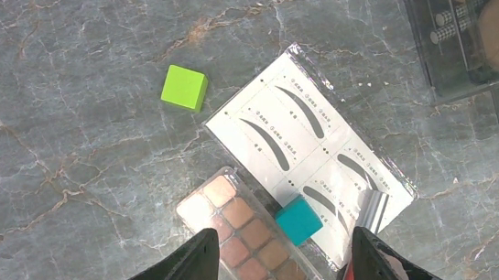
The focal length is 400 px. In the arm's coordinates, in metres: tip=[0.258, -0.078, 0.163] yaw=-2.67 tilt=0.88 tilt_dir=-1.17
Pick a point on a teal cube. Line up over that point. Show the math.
Teal cube: pixel (298, 219)
Going straight down, the gripper lands at: (268, 211)
Error right in the picture: about 0.020 m
Error up in the picture: about -0.005 m
Picture right, in the arm's axes = (cos(yaw), sin(yaw)) = (cos(-2.67), sin(-2.67)) = (-0.891, -0.454)
Picture up, in the arm's axes = (-sin(yaw), cos(yaw)) = (0.454, -0.891)
Move = error right * picture right + error up * picture up = 0.020 * (-0.891, -0.454) + (-0.005) * (0.454, -0.891) = (-0.020, -0.005) m
Goal = tip + move = (0.258, -0.078) + (-0.020, -0.005) = (0.238, -0.083) m
Distance to move = sqrt((-0.020)^2 + (-0.005)^2) = 0.021 m
Already lined up (within 0.02 m)? 0.021 >= 0.02, so no
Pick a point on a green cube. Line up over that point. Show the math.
Green cube: pixel (184, 90)
Going straight down, the gripper lands at: (268, 211)
Error right in the picture: about -0.057 m
Error up in the picture: about 0.084 m
Picture right, in the arm's axes = (cos(yaw), sin(yaw)) = (cos(-2.67), sin(-2.67)) = (-0.891, -0.454)
Picture up, in the arm's axes = (-sin(yaw), cos(yaw)) = (0.454, -0.891)
Move = error right * picture right + error up * picture up = -0.057 * (-0.891, -0.454) + 0.084 * (0.454, -0.891) = (0.089, -0.049) m
Goal = tip + move = (0.258, -0.078) + (0.089, -0.049) = (0.347, -0.127) m
Distance to move = sqrt(0.089^2 + (-0.049)^2) = 0.102 m
Already lined up (within 0.02 m)? 0.102 >= 0.02, so no
